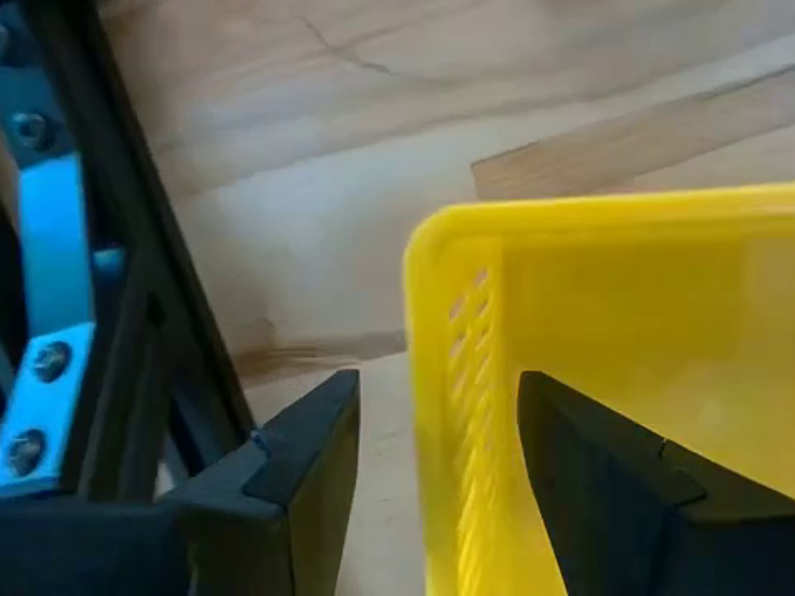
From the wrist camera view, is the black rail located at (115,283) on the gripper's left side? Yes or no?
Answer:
yes
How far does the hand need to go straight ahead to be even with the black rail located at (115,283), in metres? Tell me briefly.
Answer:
About 0.024 m along the axis.
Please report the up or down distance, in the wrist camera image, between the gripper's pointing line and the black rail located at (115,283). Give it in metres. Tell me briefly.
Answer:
About 0.016 m up.
